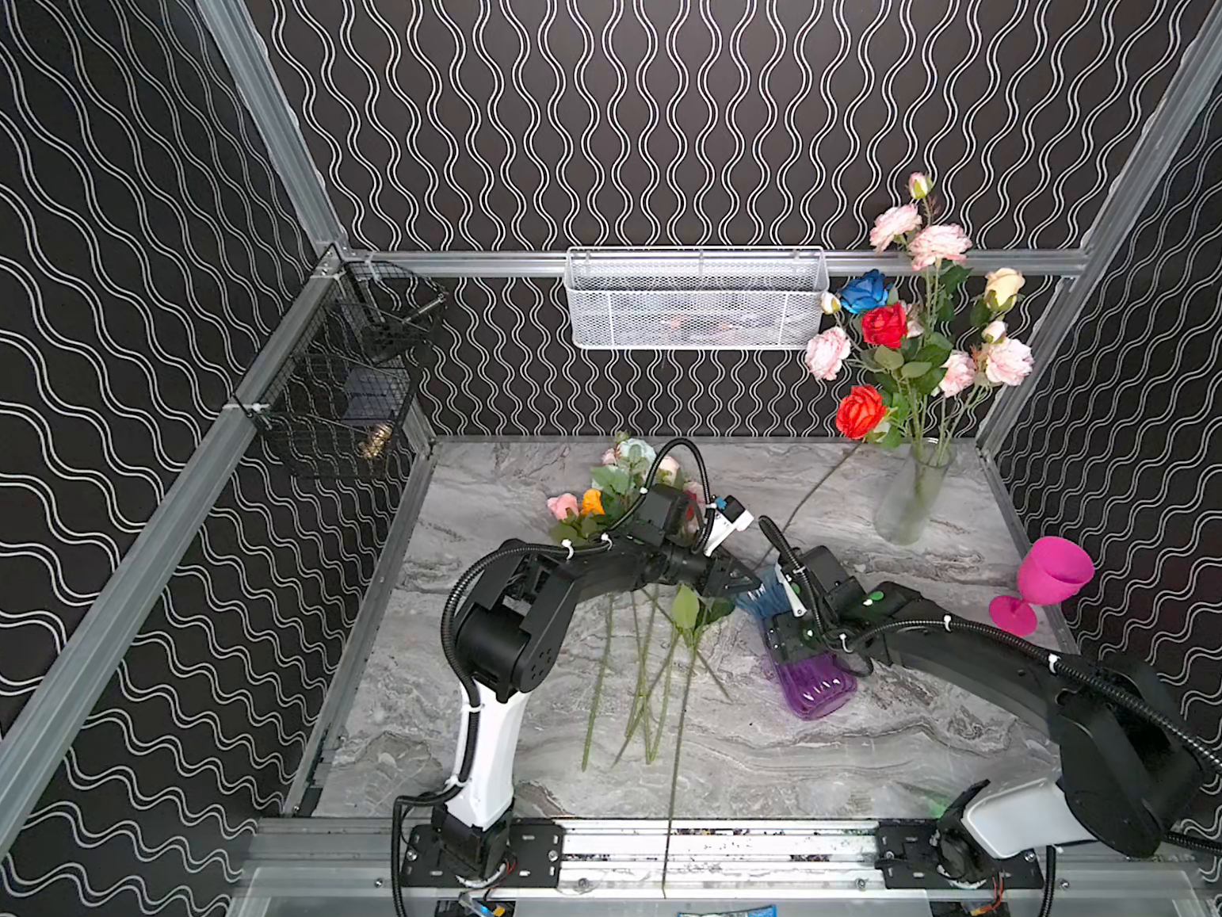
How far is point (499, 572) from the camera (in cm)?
57.8
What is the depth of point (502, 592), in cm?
57.0
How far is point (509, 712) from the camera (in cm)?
58.3
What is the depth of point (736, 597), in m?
0.936
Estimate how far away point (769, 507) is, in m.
1.119
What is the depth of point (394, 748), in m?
0.851
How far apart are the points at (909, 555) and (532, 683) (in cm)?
74.3
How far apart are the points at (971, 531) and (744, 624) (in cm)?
46.4
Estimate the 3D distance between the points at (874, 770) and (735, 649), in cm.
25.8
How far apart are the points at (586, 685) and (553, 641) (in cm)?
36.8
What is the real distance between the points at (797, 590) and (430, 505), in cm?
75.4
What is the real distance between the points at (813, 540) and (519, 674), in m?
0.673
